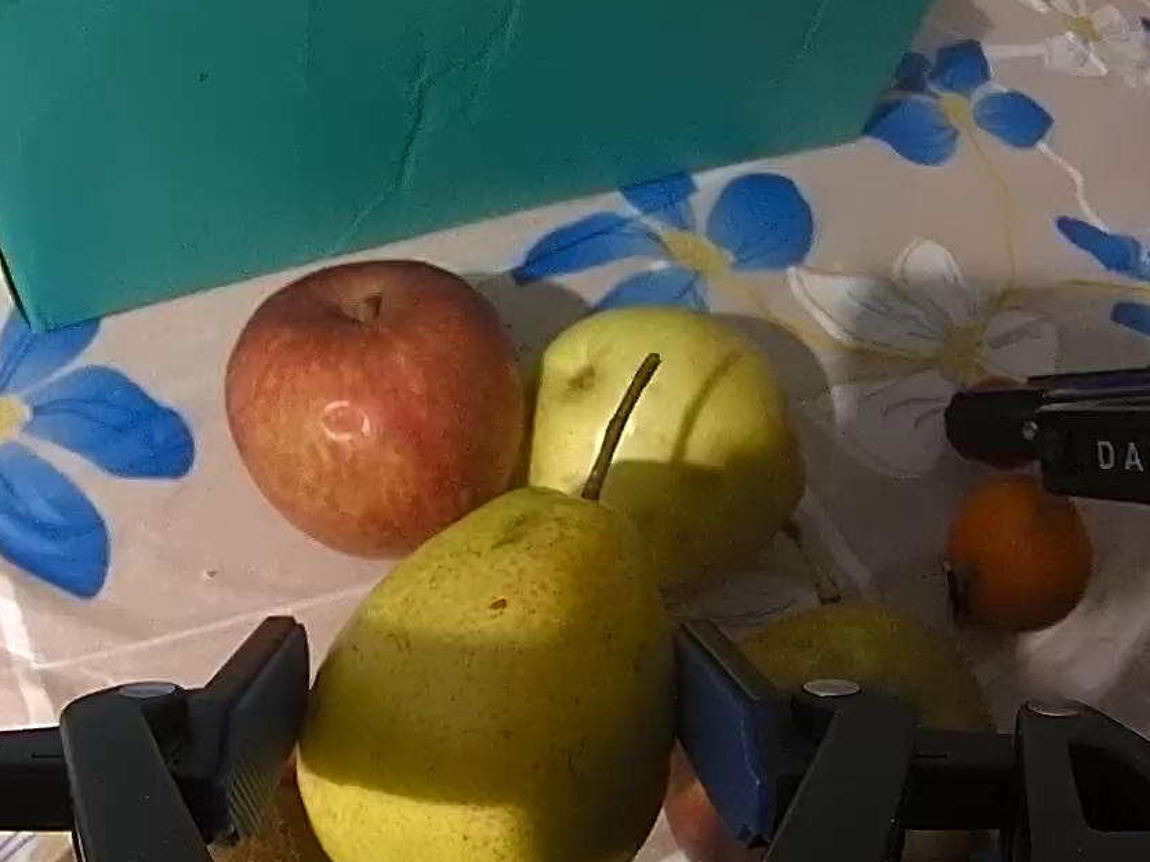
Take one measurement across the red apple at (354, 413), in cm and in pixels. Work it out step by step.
True size: about 6.1 cm
Edge pixels: (252, 480), (499, 320)
Size in the image = sqrt((499 - 252)^2 + (480 - 320)^2) = 294 px
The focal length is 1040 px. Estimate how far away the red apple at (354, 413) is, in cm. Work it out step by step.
Distance = focal length * true size / size in the image = 1040 * 6.1 / 294 = 21.6 cm
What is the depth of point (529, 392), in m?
0.23
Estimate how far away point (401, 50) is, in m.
0.22
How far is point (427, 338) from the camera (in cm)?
20.4
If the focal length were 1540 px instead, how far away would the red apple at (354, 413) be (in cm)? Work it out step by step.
Distance = focal length * true size / size in the image = 1540 * 6.1 / 294 = 32.0 cm
